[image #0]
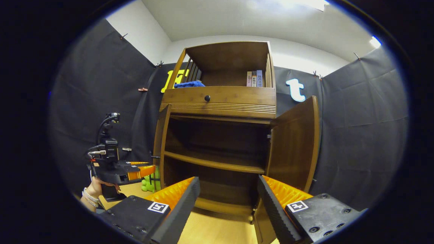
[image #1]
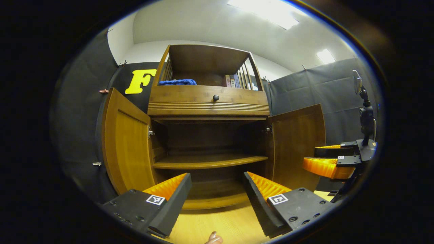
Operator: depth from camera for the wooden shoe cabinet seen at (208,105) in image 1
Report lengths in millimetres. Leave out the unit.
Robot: 468
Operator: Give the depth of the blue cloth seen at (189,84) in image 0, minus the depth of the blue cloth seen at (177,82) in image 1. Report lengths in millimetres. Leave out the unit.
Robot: 141
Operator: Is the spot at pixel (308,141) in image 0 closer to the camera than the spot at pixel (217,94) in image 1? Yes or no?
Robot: yes
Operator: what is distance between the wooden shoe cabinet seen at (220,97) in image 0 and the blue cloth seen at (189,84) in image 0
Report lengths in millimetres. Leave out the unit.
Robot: 239
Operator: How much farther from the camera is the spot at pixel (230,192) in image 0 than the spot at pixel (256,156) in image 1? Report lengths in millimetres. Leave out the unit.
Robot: 136
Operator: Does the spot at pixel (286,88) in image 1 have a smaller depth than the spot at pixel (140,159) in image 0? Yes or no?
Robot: no
